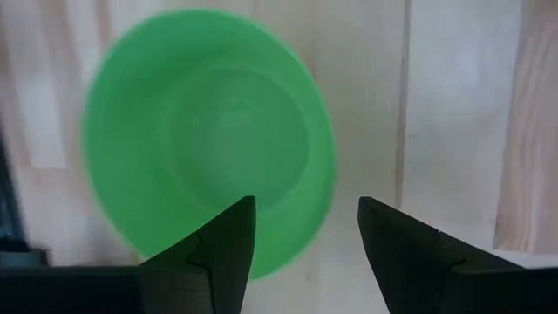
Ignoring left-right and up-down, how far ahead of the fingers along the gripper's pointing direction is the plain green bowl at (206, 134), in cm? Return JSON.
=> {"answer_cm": 6.3}
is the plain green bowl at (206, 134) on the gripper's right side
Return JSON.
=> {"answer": false}
